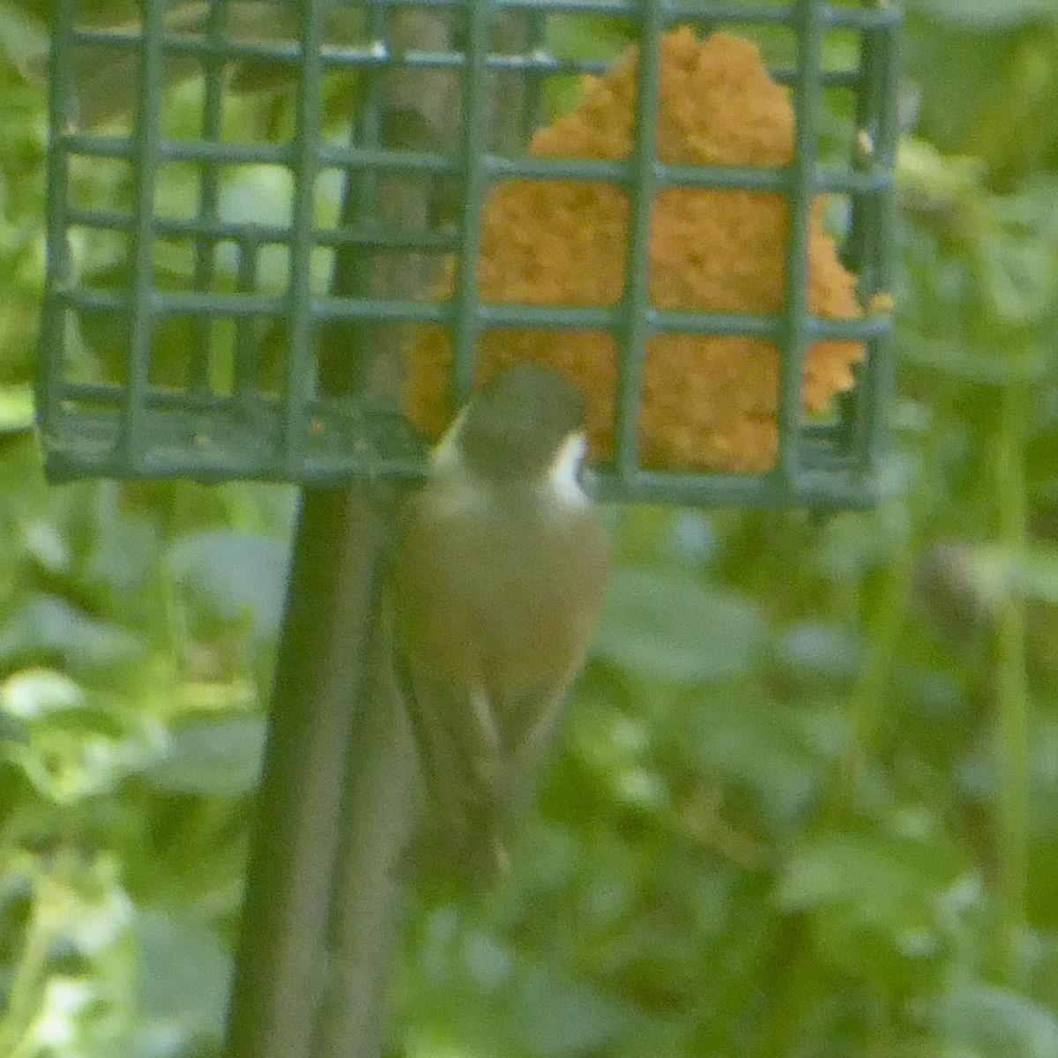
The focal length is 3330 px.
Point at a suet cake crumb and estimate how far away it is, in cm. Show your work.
Pixel: (683, 264)
Opposite edges: (594, 455), (734, 36)
Apparent size = √((734 - 594)² + (455 - 36)²) = 442 px
Physical size ≈ 9.4 cm
Depth = focal length × physical size / apparent size = 3330 × 9.4 / 442 = 70.8 cm
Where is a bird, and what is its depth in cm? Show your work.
Pixel: (495, 605)
Opposite edges: (461, 876), (525, 364)
Apparent size = √((525 - 461)² + (876 - 364)²) = 516 px
Physical size ≈ 11.3 cm
Depth = focal length × physical size / apparent size = 3330 × 11.3 / 516 = 72.9 cm
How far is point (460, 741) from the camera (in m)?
0.74
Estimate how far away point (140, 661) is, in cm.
86.1
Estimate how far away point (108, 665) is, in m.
0.87
